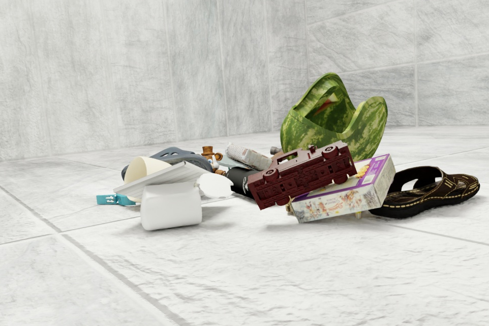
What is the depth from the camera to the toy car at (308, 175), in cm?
77.1
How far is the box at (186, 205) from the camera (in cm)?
81.2
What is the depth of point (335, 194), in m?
0.776
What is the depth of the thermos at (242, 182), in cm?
100.8
